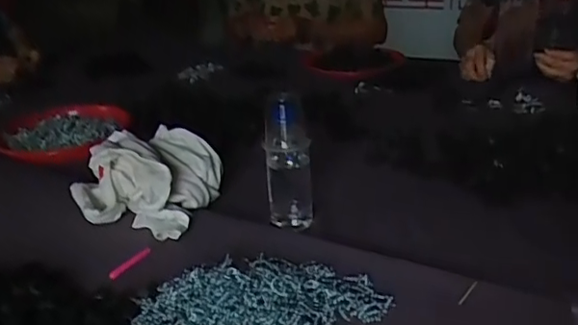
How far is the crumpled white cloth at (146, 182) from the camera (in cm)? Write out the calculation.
Endpoints: (70, 186), (220, 186)
True span ~ 21.3 cm
Span in pixels = 220 - 70 = 150 px
Focal length ~ 580 px
Distance from the camera = focal length * true span / span in pixels = 580 * 21.3 / 150 = 82.4 cm
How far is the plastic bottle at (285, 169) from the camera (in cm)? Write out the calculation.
Endpoints: (284, 92), (290, 226)
True span ~ 17.9 cm
Span in pixels = sqrt((290 - 284)**2 + (226 - 92)**2) = 134 px
Distance from the camera = focal length * true span / span in pixels = 580 * 17.9 / 134 = 77.5 cm
